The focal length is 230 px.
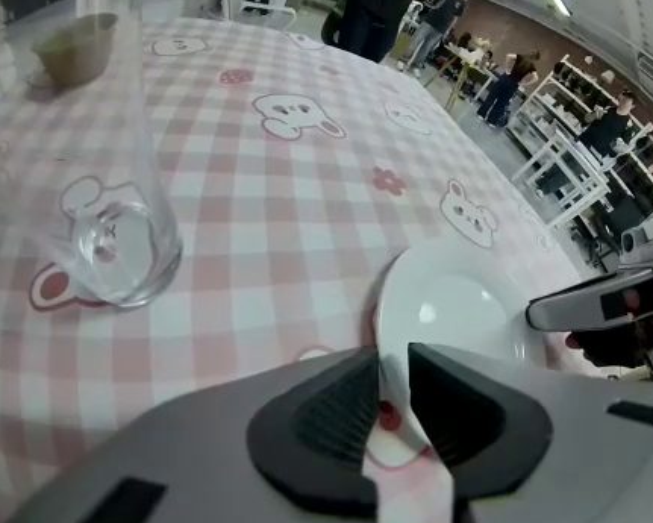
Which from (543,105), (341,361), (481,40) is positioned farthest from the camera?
(543,105)

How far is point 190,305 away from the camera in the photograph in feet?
0.37

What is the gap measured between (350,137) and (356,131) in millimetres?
17

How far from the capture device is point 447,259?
148 mm

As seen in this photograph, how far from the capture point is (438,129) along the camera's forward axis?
0.29 m

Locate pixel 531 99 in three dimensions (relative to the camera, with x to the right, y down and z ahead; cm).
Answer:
(348.0, -286.9, 236.2)

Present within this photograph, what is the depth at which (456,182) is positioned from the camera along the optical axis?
23.0 centimetres

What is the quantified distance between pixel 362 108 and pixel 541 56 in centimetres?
529.8

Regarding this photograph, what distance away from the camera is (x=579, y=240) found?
73.83 inches

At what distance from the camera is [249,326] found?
11.5 centimetres

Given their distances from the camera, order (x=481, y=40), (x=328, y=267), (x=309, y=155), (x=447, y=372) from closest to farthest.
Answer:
(x=447, y=372)
(x=328, y=267)
(x=309, y=155)
(x=481, y=40)

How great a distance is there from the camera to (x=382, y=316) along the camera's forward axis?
0.13 m

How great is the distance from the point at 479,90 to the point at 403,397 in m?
5.26

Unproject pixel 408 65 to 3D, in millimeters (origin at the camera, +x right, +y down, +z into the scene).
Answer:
(1199, -3286, 2841)

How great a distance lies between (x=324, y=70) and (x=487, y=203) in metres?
0.31

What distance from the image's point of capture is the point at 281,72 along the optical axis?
0.24 m

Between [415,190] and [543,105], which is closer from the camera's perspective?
[415,190]

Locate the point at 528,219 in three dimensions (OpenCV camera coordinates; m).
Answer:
(0.289, -0.056, 0.245)

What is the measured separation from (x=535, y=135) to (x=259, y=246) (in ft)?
15.52

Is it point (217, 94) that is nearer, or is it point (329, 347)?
point (329, 347)

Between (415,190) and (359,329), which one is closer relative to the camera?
(359,329)

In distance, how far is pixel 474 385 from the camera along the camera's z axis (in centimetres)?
6.1

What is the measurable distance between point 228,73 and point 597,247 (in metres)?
3.97
